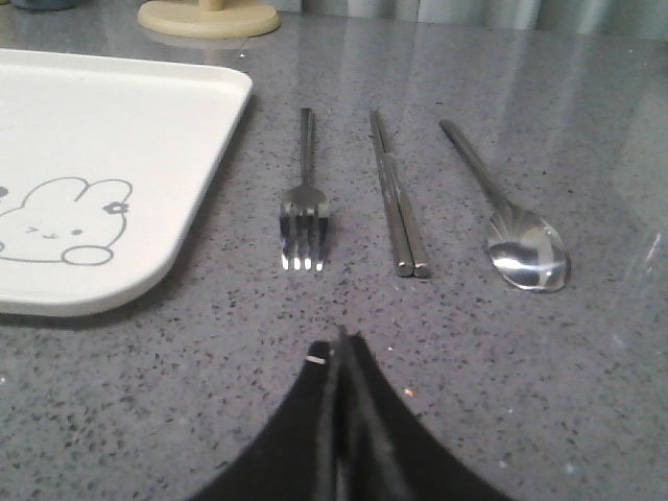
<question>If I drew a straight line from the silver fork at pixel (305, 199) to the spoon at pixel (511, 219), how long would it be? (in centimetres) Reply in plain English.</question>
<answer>Measured point to point, the silver fork at pixel (305, 199) and the spoon at pixel (511, 219) are 10.8 cm apart.</answer>
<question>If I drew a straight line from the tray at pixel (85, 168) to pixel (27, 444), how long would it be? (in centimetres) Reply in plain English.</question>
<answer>Measured point to point, the tray at pixel (85, 168) and pixel (27, 444) are 16.7 cm apart.</answer>
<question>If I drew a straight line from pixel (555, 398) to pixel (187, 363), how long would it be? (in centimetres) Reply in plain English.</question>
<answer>Measured point to point, pixel (555, 398) and pixel (187, 363) are 12.6 cm apart.</answer>
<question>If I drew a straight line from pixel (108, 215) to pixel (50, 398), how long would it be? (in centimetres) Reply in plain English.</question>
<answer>Measured point to point, pixel (108, 215) and pixel (50, 398) are 10.3 cm apart.</answer>
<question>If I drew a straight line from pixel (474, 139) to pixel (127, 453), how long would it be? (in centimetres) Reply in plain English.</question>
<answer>Measured point to point, pixel (474, 139) and pixel (127, 453) are 28.3 cm apart.</answer>
